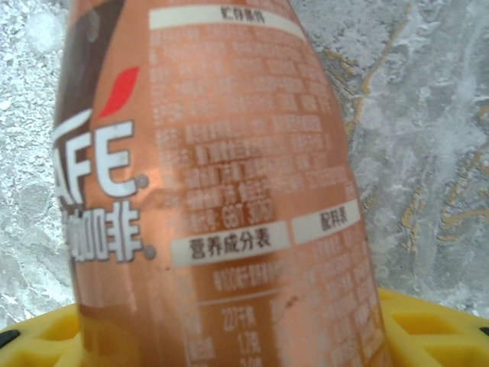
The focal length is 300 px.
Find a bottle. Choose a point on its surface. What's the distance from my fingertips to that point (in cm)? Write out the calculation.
Where the fingertips would meet: at (248, 296), depth ≈ 9.3 cm
Bottle: at (208, 193), depth ≈ 4.5 cm
Ahead = object depth - fingertip depth = 4.5 - 9.3 = -4.8 cm
Right of the fingertips ≈ -0.7 cm
Down from the fingertips ≈ -3.4 cm
Straight-line distance = √(ahead² + right² + down²) = √((-4.8)² + (-0.7)² + (-3.4)²) = 5.9 cm
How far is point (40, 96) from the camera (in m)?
0.096
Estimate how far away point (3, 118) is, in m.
0.097
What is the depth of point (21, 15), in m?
0.093
